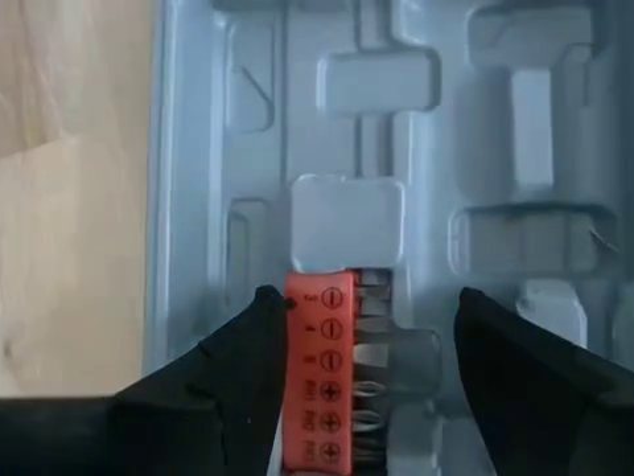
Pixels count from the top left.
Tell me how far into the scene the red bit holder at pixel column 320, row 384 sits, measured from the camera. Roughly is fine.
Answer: Looks like 10 cm.
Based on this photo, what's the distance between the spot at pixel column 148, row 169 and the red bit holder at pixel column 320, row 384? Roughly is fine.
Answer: Around 7 cm, point to point.
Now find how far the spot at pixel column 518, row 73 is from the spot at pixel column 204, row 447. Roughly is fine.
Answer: I'd say 10 cm.
